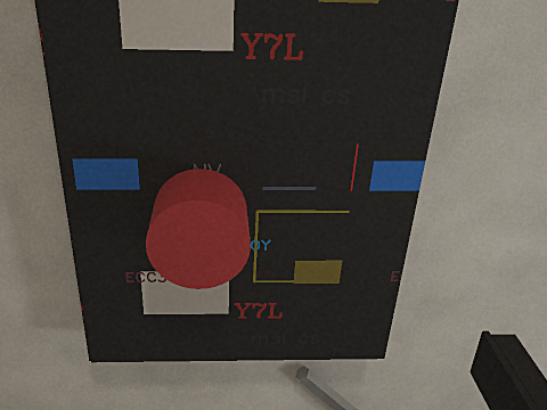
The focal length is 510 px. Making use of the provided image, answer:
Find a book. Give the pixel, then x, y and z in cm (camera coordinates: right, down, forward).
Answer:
[264,124], at (-0.3, -2.6, 16.4)

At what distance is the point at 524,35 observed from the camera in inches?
7.00

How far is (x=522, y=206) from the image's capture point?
0.210m

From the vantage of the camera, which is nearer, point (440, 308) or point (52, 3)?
point (52, 3)

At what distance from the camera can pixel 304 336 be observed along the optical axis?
0.207 meters

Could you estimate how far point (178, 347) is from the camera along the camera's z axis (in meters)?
0.204

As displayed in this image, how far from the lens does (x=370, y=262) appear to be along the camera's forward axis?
19.3 cm

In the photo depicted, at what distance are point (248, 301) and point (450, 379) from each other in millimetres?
121

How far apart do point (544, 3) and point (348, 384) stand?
179mm

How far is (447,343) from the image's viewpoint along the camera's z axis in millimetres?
241

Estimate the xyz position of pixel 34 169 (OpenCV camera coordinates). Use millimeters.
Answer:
(-88, -13, 182)

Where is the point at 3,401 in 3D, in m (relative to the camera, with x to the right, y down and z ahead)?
(-0.128, 0.093, 0.233)

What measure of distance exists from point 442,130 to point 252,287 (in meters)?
0.092

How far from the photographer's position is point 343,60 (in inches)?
6.18

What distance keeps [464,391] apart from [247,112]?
186 mm

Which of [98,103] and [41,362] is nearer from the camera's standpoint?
[98,103]

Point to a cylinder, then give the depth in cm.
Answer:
[198,230], 15.3 cm

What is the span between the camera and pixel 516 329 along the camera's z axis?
0.790 feet
